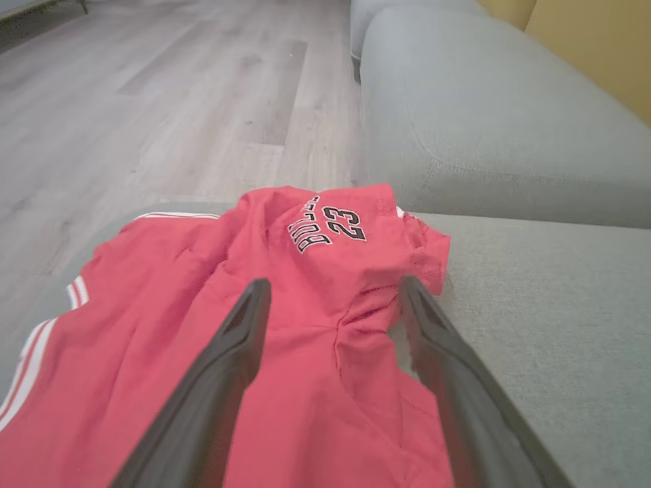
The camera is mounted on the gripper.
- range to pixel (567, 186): 517 mm
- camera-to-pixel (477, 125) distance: 570 mm
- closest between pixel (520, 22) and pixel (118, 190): pixel (118, 190)
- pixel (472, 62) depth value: 788 mm
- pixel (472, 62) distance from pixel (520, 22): 802 mm
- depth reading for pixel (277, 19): 2381 mm
